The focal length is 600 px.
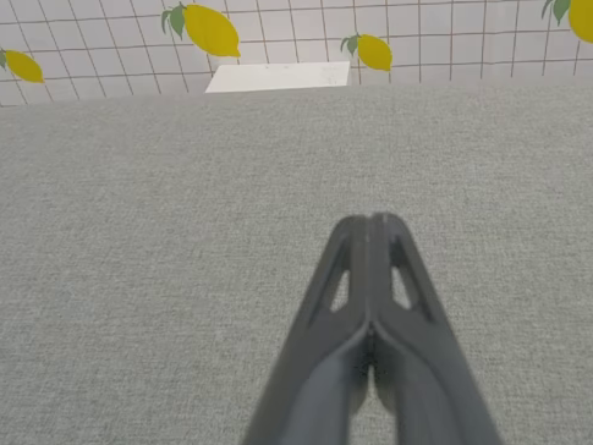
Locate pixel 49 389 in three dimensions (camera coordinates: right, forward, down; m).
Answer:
(-0.105, 0.265, 0.071)

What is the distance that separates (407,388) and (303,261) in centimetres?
22.2

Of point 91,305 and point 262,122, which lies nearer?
point 91,305

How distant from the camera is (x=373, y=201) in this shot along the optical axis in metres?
0.324

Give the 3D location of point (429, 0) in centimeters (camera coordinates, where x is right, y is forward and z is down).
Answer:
(20.1, 87.1, -33.6)

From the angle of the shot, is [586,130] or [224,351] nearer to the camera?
[224,351]

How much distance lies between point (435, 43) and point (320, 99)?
549 millimetres

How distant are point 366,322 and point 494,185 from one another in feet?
0.848

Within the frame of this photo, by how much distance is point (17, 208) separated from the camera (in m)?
0.374

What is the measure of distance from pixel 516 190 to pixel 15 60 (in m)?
0.988

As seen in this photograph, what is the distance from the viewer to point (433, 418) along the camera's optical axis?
0.228ft

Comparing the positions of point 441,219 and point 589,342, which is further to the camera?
point 441,219

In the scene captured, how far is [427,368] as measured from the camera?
75 millimetres

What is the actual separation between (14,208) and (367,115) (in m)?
0.231

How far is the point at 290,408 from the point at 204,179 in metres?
0.301

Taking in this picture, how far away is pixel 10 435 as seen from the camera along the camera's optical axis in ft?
0.820

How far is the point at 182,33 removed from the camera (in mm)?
966

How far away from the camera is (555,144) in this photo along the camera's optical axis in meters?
0.344

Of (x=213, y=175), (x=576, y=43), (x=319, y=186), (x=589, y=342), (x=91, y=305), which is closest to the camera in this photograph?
(x=589, y=342)

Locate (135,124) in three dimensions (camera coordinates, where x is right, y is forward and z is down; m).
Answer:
(-0.116, 0.440, -0.072)

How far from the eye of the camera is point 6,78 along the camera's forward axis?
108.0 centimetres

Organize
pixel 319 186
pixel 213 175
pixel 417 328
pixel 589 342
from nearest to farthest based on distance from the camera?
1. pixel 417 328
2. pixel 589 342
3. pixel 319 186
4. pixel 213 175

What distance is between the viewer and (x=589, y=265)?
26.6 cm
